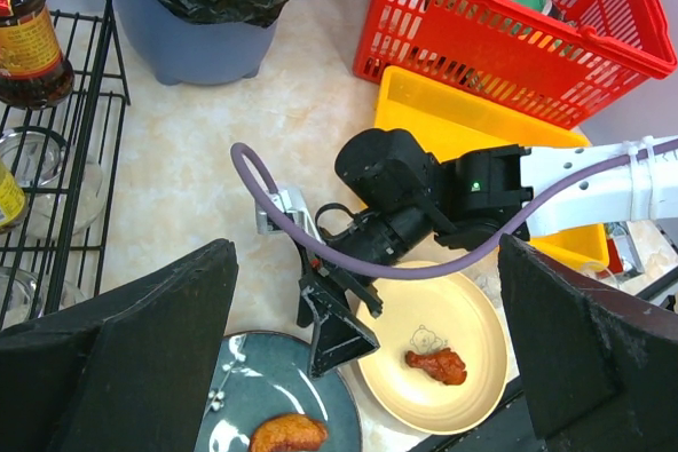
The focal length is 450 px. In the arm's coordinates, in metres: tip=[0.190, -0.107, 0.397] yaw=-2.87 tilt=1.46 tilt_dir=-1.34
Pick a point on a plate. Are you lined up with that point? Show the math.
Plate: pixel (260, 383)
Spot straight below the gripper: (254, 405)
Error right in the picture: about 0.004 m
Error up in the picture: about 0.021 m
Picture right, in the arm's axes = (cos(yaw), sin(yaw)) = (cos(-2.87), sin(-2.87)) = (-0.963, -0.268)
Picture up, in the arm's axes = (-sin(yaw), cos(yaw)) = (0.268, -0.963)
Move = error right * picture right + error up * picture up = 0.004 * (-0.963, -0.268) + 0.021 * (0.268, -0.963) = (0.002, -0.021) m
New position = tip + move = (0.190, -0.107) + (0.002, -0.021) = (0.192, -0.128) m
Length of the move = sqrt(0.002^2 + (-0.021)^2) = 0.021 m
Lined up (within 0.02 m)? 0.021 >= 0.02, so no
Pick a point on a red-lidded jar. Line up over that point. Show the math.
Red-lidded jar: pixel (31, 76)
Spot straight below the gripper: (254, 405)
Error right in the picture: about -0.225 m
Error up in the picture: about 0.208 m
Picture right, in the arm's axes = (cos(yaw), sin(yaw)) = (cos(-2.87), sin(-2.87)) = (-0.963, -0.268)
Picture up, in the arm's axes = (-sin(yaw), cos(yaw)) = (0.268, -0.963)
Move = error right * picture right + error up * picture up = -0.225 * (-0.963, -0.268) + 0.208 * (0.268, -0.963) = (0.272, -0.140) m
New position = tip + move = (0.190, -0.107) + (0.272, -0.140) = (0.462, -0.247) m
Length of the move = sqrt(0.272^2 + (-0.140)^2) = 0.306 m
Lined up before moving (within 0.02 m)? 0.306 >= 0.02, so no
